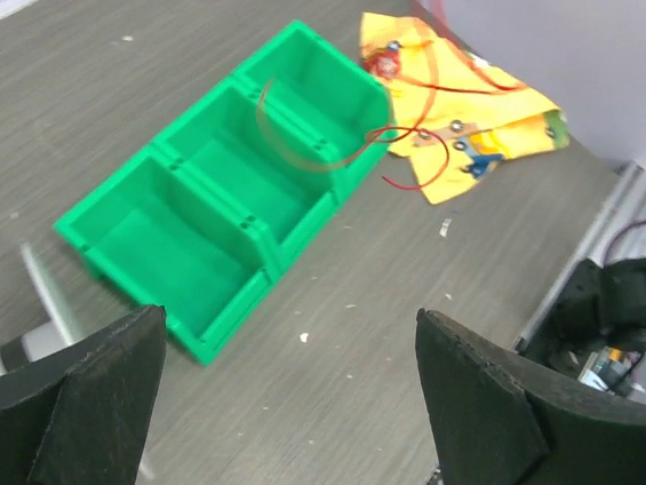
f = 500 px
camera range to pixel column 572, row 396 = 3.1 in
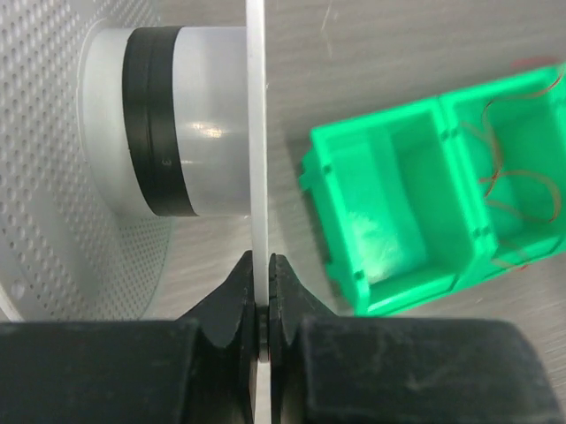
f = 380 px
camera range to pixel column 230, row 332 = 2.8 in
